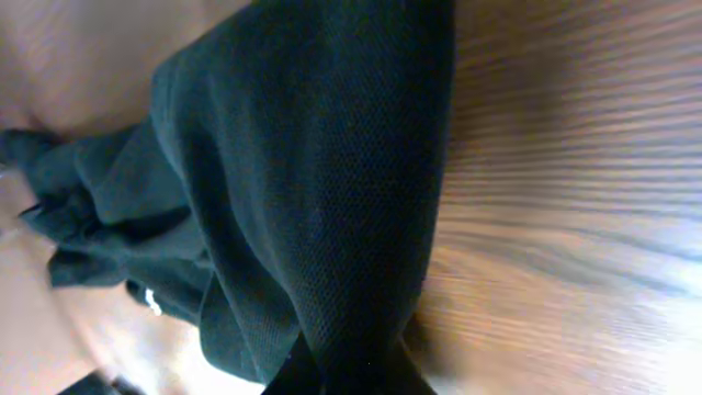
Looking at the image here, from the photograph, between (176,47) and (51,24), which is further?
(51,24)

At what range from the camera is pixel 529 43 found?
0.089 m

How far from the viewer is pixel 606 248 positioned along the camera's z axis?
95mm

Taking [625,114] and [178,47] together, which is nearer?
[625,114]

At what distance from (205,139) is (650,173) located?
13.2 centimetres

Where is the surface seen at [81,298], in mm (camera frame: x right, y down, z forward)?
(-478, 184, 633)

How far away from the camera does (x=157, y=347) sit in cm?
42.4

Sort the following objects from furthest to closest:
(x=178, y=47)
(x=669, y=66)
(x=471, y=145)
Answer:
(x=178, y=47) → (x=471, y=145) → (x=669, y=66)

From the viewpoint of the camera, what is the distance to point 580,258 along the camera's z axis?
0.100 meters

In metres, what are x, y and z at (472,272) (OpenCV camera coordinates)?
(0.043, 0.026, 0.123)

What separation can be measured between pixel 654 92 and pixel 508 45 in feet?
0.111

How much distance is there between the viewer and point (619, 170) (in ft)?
0.287

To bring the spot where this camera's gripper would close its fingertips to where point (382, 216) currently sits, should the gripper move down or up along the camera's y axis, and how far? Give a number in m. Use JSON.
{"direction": "up", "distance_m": 0.031}

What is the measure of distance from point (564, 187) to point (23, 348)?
3.975ft

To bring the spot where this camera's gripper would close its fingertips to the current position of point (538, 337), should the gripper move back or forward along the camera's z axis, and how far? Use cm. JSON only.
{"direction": "forward", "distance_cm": 2.2}

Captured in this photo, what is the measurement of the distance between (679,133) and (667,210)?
1.9 cm

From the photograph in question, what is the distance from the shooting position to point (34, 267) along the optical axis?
882 mm

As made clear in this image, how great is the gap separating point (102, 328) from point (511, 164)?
0.729 meters

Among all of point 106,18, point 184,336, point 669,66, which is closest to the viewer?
point 669,66

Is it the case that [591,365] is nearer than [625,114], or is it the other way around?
[625,114]

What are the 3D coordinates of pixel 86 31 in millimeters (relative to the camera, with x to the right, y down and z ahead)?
(-176, -112, 238)

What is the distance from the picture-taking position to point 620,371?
10.5cm

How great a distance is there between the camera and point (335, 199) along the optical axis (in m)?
0.079

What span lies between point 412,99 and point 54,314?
1.192m

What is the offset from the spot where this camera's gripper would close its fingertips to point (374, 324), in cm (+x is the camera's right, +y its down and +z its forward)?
(0.6, -0.8, -2.0)

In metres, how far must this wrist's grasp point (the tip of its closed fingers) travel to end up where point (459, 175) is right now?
0.058

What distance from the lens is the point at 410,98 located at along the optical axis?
0.080 m
